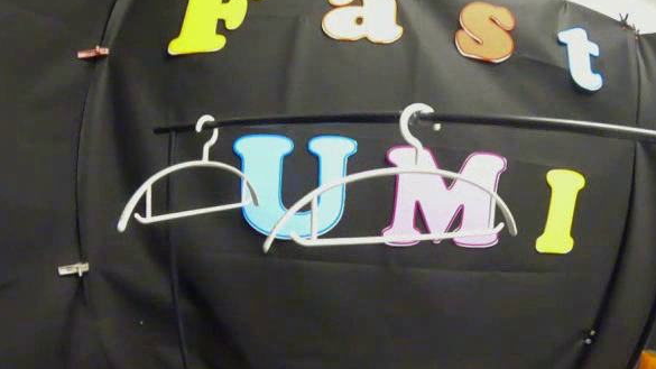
Can you tell how far the spot at (444, 118) is from the camera? In metres, please. Tell me briefly. Close to 0.441m.
Please compute the straight-line distance between the spot at (444, 118) and the spot at (610, 222). In metres, please. Tell me briefly. Around 1.000m, point to point.
distance camera the spot at (610, 222)
In metres, please. Tell me briefly. Roughly 0.957m.
Now find how far the spot at (233, 353) is from the spot at (279, 22). In metres, please. Answer in a sentence. They're about 1.157m apart.
How far from the camera would you say the spot at (148, 103) is? In metres, please. Tell me briefly. Around 0.978m.
Compute the depth of the spot at (316, 37) in camera coordinates. In metres, please. Tell me briefly. About 1.001m.
Say the depth of the spot at (233, 353). In metres, please. Tell me briefly. Somewhere near 0.961m.
The spot at (279, 22) — depth? In metres, please. Tell me briefly. Roughly 1.000m from the viewpoint.
